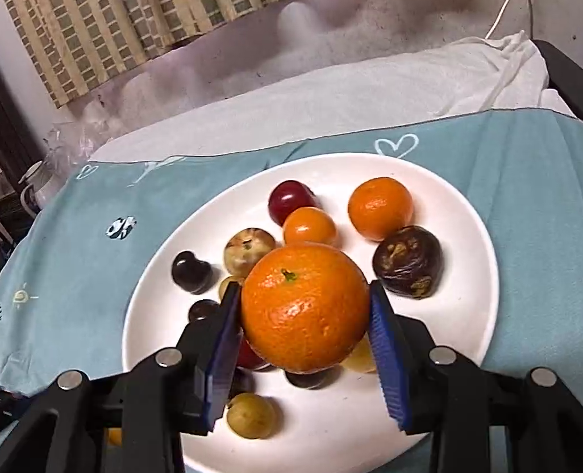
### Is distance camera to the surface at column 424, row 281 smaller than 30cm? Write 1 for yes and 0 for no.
1

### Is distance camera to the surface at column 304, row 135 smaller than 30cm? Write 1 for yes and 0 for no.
0

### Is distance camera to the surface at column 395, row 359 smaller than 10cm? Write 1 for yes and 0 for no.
1

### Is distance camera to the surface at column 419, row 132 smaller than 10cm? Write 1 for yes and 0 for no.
0

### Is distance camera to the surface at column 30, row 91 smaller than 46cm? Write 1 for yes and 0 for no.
0

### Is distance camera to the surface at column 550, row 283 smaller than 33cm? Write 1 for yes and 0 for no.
1

